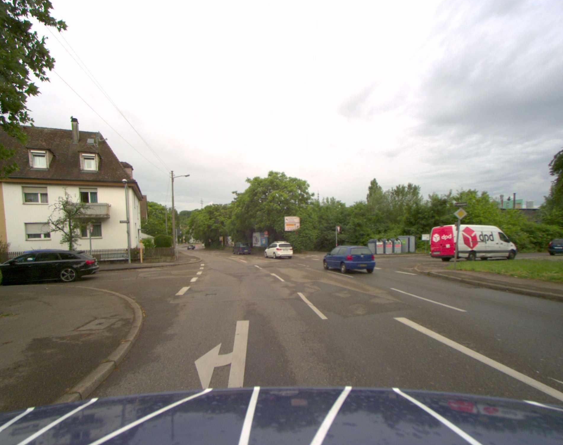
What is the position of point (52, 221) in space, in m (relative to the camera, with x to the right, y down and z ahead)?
(-18.38, -0.14, 20.24)

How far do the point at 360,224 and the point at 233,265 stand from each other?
2266cm

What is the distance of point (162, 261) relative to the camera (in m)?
20.6

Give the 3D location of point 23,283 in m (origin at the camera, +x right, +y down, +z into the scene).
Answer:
(-11.07, 2.57, 10.43)

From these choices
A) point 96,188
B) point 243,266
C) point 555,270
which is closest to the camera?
point 555,270

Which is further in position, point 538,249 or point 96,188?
point 538,249

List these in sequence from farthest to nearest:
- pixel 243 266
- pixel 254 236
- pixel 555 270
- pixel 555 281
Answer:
1. pixel 254 236
2. pixel 243 266
3. pixel 555 270
4. pixel 555 281

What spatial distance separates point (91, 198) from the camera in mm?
21906

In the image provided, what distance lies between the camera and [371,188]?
58286 mm

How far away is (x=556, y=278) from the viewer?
33.1 feet

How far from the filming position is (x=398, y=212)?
4168 cm

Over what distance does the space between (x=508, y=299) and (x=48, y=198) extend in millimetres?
28203

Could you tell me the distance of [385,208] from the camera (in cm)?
4500

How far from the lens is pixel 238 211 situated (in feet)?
124

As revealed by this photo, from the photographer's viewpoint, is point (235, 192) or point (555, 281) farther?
point (235, 192)

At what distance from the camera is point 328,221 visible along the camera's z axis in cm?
4536

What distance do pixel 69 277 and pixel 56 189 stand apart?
44.8 feet

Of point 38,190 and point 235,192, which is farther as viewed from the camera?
point 235,192

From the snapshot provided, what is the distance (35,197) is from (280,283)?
21984 millimetres

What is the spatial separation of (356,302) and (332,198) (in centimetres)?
4781

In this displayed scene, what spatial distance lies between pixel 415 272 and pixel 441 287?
5265mm

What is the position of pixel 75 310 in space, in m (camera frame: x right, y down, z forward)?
(-5.21, 2.20, 6.19)

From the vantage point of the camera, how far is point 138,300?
8027mm
